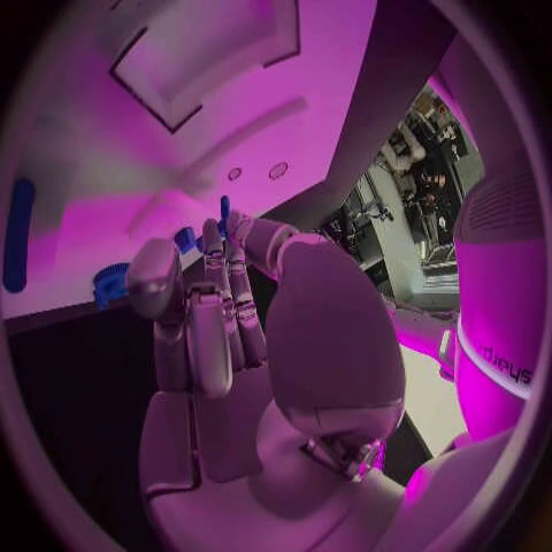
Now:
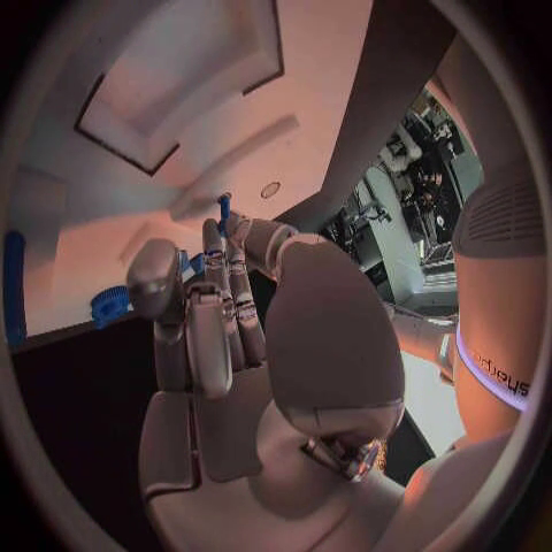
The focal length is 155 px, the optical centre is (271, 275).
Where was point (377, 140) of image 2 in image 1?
[382, 131]
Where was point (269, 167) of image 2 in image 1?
[279, 146]
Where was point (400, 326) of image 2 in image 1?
[401, 322]
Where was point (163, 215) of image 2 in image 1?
[174, 186]
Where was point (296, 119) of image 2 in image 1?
[306, 101]
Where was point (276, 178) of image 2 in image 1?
[285, 159]
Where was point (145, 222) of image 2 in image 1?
[156, 190]
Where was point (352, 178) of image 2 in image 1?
[356, 170]
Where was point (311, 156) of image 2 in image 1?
[318, 140]
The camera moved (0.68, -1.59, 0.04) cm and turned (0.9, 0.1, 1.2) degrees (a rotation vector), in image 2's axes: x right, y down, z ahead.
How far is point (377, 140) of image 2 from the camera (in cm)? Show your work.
In image 1: (382, 131)
Lens distortion: too large to triangulate
Estimated depth ~ 16.3 cm
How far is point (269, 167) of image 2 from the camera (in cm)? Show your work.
In image 1: (279, 146)
Lens distortion: too large to triangulate
Estimated depth ~ 12.0 cm
